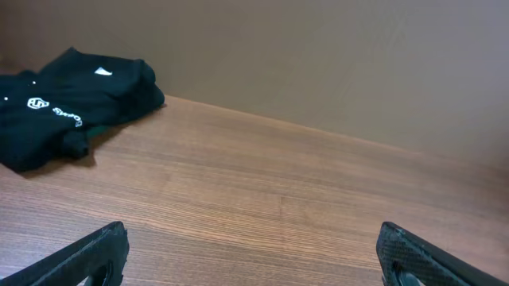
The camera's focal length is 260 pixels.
approach-axis distance from the fingertips to the cloth at pixel (92, 91) ... 35cm
the cloth at pixel (92, 91) left-right relation to gripper ... left
